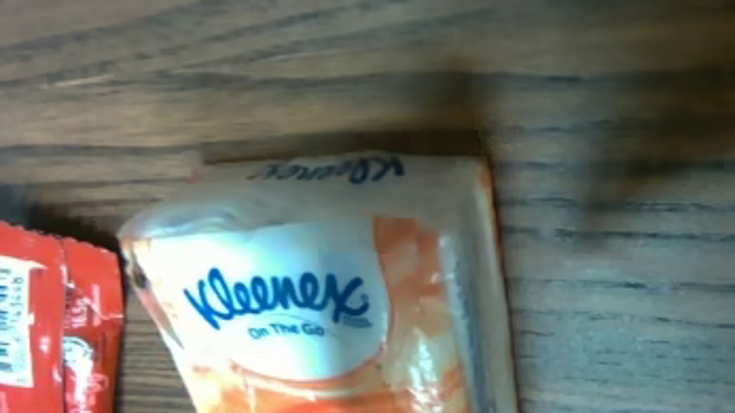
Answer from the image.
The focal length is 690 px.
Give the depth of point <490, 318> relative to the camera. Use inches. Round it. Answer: 4 in
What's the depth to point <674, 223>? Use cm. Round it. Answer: 10 cm
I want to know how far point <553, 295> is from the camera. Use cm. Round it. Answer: 11 cm
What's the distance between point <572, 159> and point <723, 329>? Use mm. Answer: 39 mm
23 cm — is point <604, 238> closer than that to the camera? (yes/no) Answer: yes
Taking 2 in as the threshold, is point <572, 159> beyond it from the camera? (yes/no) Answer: yes
